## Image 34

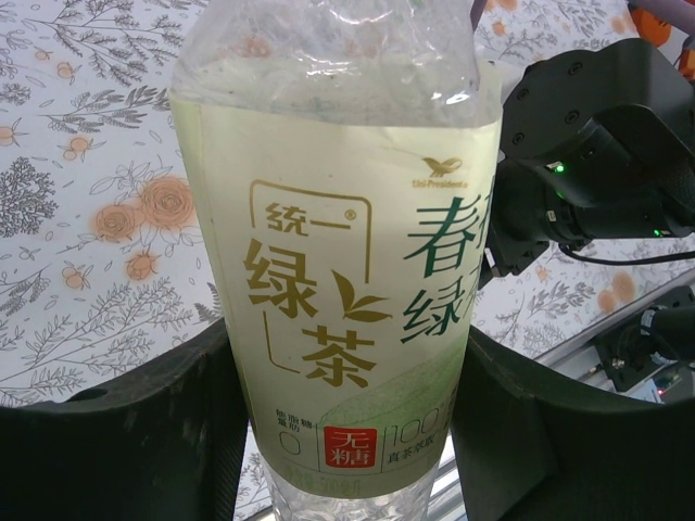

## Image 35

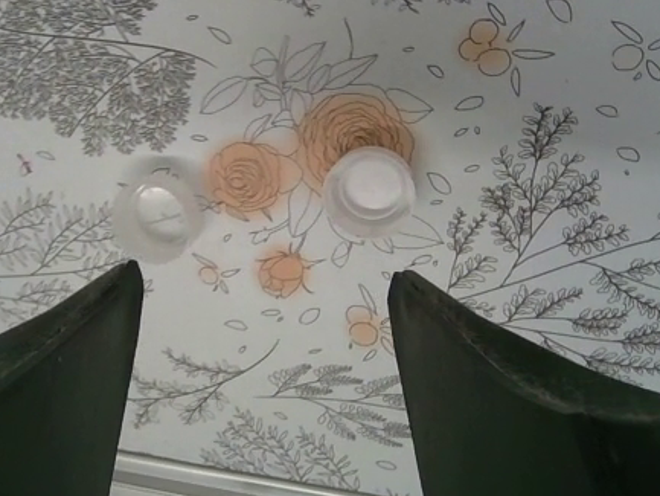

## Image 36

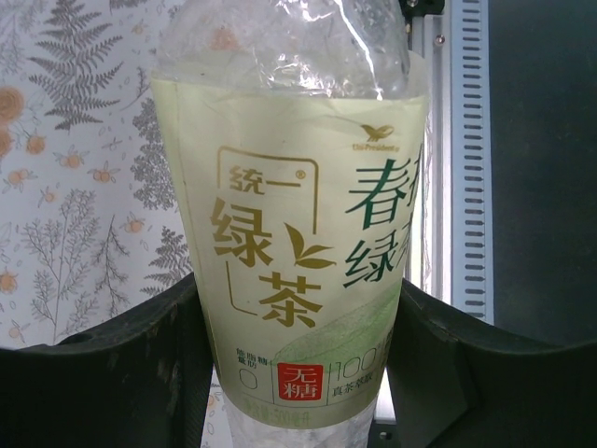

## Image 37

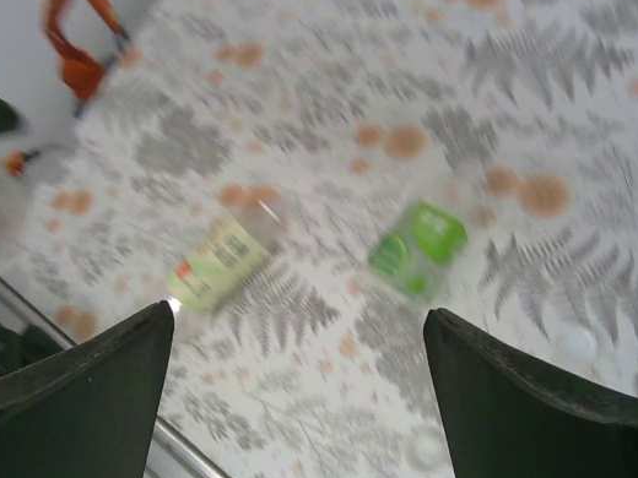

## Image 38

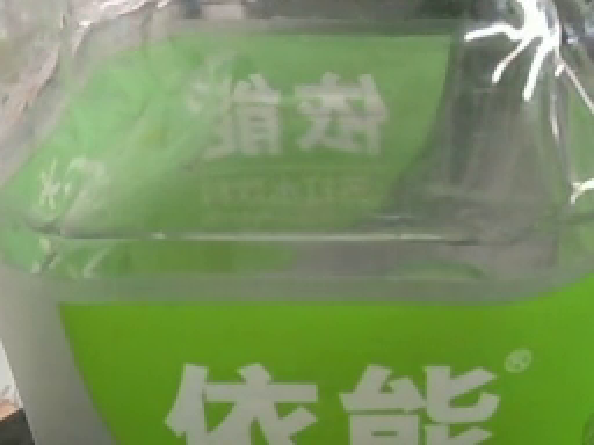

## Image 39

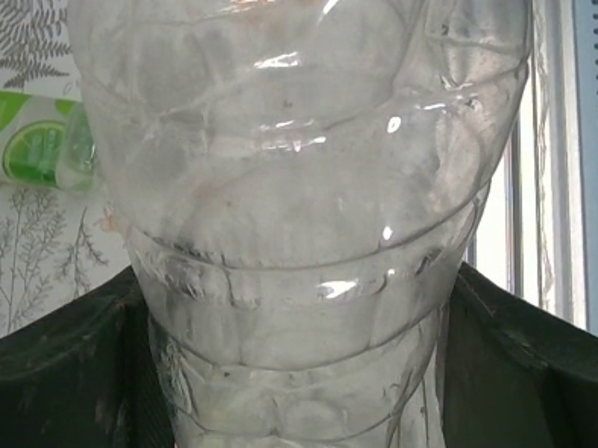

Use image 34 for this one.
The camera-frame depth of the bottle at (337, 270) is 74 millimeters.
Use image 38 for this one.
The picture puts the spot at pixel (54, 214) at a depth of 65 millimeters.
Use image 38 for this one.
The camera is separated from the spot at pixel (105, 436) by 74 millimeters.
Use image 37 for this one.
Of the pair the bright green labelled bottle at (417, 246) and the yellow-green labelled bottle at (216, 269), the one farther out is the yellow-green labelled bottle.
